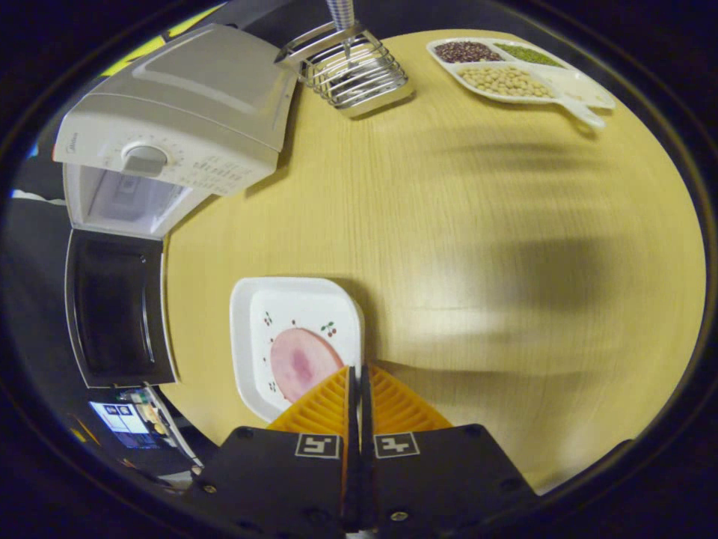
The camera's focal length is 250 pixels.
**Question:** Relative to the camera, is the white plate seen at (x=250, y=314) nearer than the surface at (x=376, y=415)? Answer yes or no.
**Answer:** no

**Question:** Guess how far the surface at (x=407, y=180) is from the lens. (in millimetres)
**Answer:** 143 mm

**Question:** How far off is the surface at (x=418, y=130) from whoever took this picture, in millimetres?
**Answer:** 140 mm

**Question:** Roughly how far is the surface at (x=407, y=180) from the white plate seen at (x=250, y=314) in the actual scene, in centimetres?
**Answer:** 17.8 cm

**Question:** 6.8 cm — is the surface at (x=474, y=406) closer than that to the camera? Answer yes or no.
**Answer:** no

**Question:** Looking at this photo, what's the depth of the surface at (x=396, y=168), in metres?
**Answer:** 0.147 m

